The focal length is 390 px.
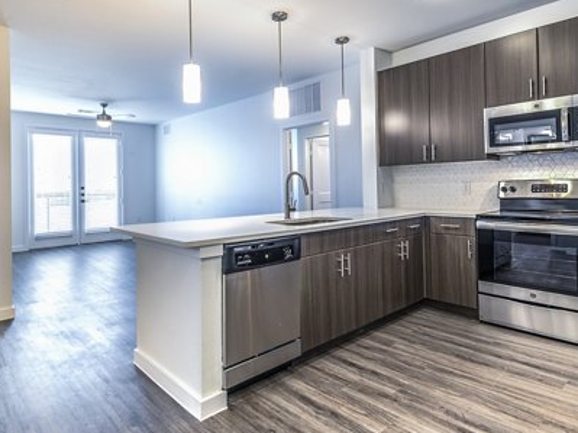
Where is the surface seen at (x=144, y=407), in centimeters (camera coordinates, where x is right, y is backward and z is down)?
(-77, -200, 101)

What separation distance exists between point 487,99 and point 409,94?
2.39 feet

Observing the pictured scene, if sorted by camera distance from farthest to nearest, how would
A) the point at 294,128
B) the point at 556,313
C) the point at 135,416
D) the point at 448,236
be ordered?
the point at 294,128, the point at 448,236, the point at 556,313, the point at 135,416

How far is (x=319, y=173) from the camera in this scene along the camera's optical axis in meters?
5.43

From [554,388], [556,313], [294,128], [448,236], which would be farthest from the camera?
[294,128]

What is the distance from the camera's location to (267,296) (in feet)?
7.43

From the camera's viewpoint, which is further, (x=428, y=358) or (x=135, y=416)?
(x=428, y=358)

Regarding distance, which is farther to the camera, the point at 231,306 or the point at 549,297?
the point at 549,297

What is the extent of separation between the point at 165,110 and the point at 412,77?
4603 mm

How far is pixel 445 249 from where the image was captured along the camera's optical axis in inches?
144

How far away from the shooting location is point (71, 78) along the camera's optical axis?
4.67 m

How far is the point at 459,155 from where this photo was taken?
3.76m

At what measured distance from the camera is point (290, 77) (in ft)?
16.8

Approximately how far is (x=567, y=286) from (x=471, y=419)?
4.99ft

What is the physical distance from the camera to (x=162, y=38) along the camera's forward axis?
349cm

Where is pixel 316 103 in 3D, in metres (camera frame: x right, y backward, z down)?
(0.34, -5.19, -1.52)

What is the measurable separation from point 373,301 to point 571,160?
201 centimetres

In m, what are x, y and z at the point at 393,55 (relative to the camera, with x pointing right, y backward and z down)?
(1.14, -4.44, -1.81)

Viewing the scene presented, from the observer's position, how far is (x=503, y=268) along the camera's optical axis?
130 inches

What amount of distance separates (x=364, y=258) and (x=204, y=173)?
475 centimetres

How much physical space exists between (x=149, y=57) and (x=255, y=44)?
47.2 inches

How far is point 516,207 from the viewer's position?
3.66 metres

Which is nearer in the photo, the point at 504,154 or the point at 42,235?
the point at 504,154
